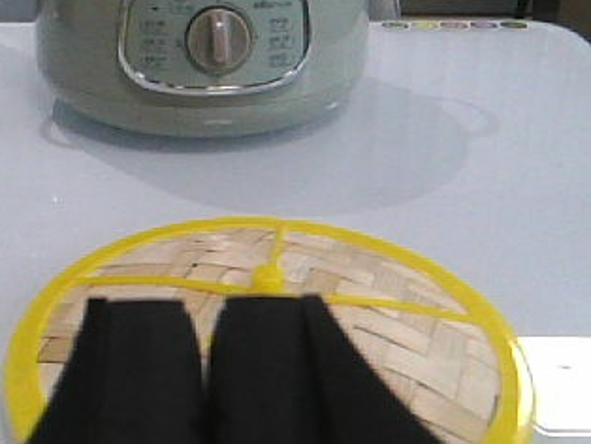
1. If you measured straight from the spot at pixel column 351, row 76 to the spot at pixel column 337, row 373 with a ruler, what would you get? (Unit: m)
0.553 metres
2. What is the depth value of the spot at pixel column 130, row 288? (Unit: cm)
41.6 centimetres
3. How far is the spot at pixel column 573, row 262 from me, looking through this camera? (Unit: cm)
52.2 centimetres
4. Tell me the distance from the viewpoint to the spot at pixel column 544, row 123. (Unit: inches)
27.1 inches
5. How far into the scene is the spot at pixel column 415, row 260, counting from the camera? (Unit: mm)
470 millimetres
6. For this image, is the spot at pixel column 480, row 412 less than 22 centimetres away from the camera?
No
